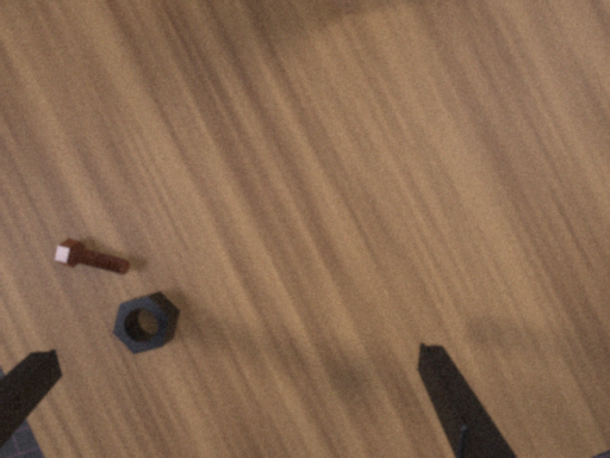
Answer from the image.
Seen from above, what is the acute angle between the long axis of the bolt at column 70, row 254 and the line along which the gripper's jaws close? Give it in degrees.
15
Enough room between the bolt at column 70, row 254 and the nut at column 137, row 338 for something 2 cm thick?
nope
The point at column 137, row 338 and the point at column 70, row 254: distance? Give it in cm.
4
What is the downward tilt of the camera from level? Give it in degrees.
86
